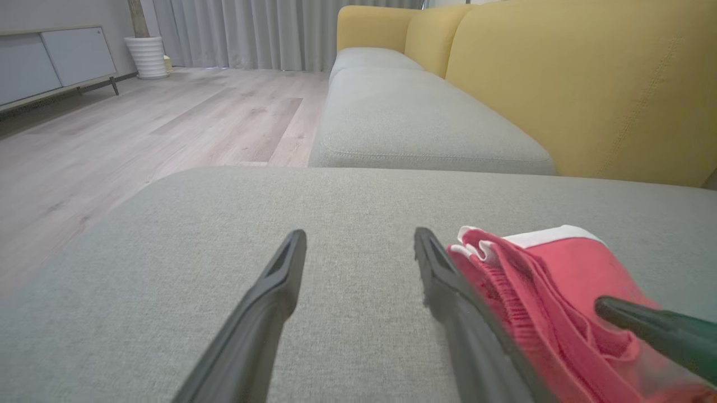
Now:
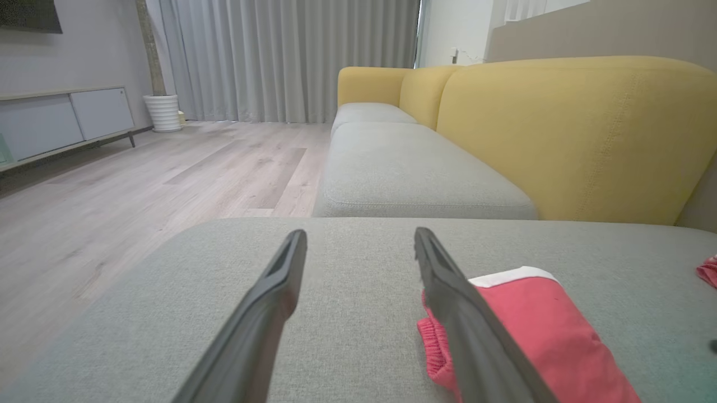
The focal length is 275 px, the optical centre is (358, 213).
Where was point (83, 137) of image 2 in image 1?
[60, 83]
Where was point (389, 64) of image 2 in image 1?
[394, 3]
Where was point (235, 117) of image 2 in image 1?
[226, 63]
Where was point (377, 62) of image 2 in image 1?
[381, 2]
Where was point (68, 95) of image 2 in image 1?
[39, 34]
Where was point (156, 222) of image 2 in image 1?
[142, 174]
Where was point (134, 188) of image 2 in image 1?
[118, 138]
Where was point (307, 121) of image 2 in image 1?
[303, 69]
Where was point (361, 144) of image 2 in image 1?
[362, 89]
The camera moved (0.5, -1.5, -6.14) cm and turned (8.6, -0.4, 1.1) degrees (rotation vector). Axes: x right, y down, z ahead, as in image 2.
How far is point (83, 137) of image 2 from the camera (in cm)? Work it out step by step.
Match in image 1: (60, 83)
Lens distortion: too large to triangulate
Depth ≈ 181.6 cm
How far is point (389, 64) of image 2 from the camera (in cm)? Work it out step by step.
Match in image 1: (394, 3)
Lens distortion: small
Without the rotation = (394, 3) rotated by (-8.6, 0.4, -1.1) degrees = (389, 61)
Shift in y = 61 - 64 = -3 px, too small to triangulate
Depth ≈ 341.9 cm
